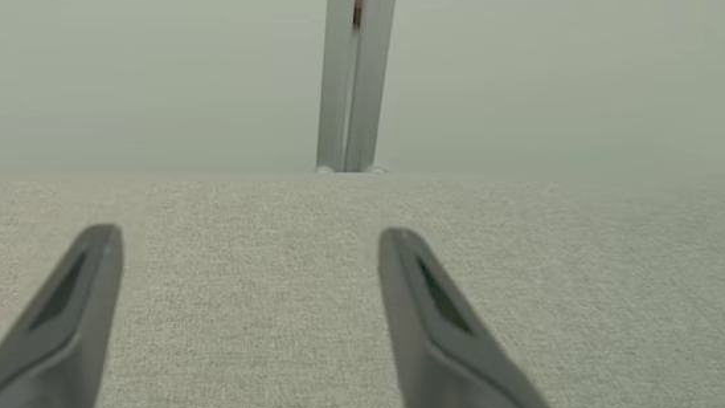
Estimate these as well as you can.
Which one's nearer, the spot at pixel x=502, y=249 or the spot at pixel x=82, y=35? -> the spot at pixel x=502, y=249
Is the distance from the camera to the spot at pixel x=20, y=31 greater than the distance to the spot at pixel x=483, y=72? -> no
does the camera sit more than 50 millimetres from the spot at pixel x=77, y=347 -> yes
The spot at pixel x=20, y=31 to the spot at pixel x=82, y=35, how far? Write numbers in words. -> seventy-three millimetres
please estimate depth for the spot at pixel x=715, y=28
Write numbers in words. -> eight hundred eighty-six millimetres
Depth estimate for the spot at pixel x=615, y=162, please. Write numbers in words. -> nine hundred forty-nine millimetres
